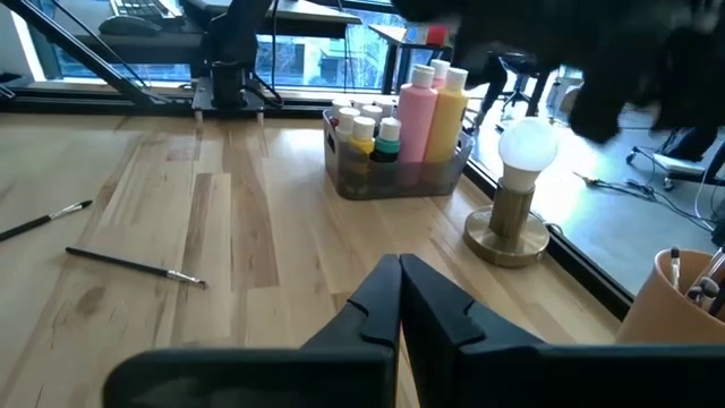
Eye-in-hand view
Input: Compute the depth of the surface at x=24, y=257 in camera coordinates.
1. 331 mm 2. 213 mm 3. 514 mm 4. 799 mm
Output: 1
Input: What is the depth value of the surface at x=465, y=245?
1. 761 mm 2. 147 mm 3. 440 mm 4. 255 mm
Output: 3
Input: Which is closer to the camera if you compare the surface at x=187, y=17 and the surface at x=225, y=129?
1. the surface at x=187, y=17 2. the surface at x=225, y=129
Output: 2
Input: Which is the more faraway one, the surface at x=469, y=298 or the surface at x=594, y=207?
1. the surface at x=594, y=207 2. the surface at x=469, y=298
Output: 1
Input: How far is it from the surface at x=465, y=245 over to the surface at x=225, y=129?
1. 223 mm 2. 450 mm 3. 110 mm
Output: 2
Input: dist the surface at x=469, y=298 to the surface at x=75, y=124?
1. 1178 mm 2. 264 mm 3. 716 mm 4. 435 mm
Output: 3
Input: Estimate the camera's range to the surface at x=75, y=124.
1. 578 mm 2. 284 mm
Output: 1
